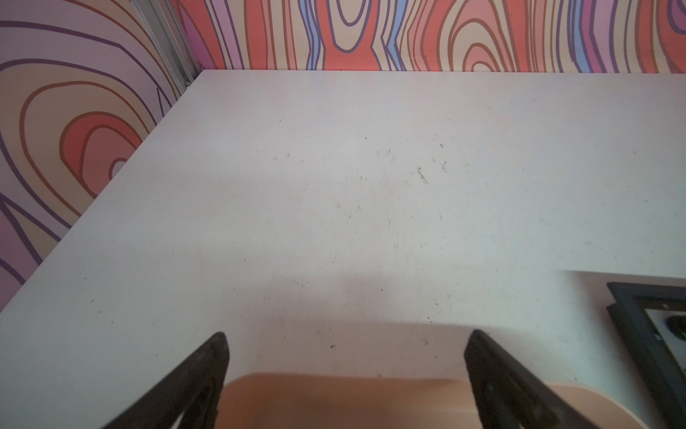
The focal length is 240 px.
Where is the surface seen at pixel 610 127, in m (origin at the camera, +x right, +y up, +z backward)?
(0.303, 0.090, -0.272)

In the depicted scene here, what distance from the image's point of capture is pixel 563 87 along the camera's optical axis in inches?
12.75

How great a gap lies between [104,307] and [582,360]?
311 mm

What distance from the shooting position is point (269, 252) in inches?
7.46

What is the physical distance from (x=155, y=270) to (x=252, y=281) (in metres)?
0.077

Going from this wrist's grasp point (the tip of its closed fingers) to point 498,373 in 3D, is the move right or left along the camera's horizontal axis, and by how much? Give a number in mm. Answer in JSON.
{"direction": "right", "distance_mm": 49}

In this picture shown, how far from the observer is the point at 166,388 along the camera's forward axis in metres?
0.066

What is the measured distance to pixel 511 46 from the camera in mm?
362

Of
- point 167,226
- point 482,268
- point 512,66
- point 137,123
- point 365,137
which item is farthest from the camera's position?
point 512,66

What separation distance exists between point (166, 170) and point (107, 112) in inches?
5.35

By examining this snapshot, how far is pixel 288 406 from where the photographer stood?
131 millimetres

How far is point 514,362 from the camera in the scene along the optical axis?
2.99 inches

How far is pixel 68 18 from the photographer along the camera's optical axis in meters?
0.252

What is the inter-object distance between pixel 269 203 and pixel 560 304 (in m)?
0.230

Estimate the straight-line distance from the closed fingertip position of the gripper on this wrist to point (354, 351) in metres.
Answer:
0.062

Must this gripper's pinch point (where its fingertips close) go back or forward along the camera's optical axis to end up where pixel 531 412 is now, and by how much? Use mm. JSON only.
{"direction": "back", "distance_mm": 31}

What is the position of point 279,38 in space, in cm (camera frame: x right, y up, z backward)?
(-10.0, 25.1, -37.0)

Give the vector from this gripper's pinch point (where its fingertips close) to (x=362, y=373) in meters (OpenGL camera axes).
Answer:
(0.012, -0.038, -0.047)

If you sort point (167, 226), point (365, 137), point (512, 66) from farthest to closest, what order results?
point (512, 66)
point (365, 137)
point (167, 226)

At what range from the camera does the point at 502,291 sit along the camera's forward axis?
0.549ft

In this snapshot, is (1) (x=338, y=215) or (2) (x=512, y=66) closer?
(1) (x=338, y=215)

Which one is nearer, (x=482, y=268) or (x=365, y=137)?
(x=482, y=268)

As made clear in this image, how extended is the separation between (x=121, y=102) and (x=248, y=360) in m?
0.354

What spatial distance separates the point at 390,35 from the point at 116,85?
1.232 feet

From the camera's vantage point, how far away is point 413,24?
35.0 centimetres

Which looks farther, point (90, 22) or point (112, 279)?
point (90, 22)

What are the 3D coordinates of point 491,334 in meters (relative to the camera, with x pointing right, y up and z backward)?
(0.093, -0.072, -0.151)
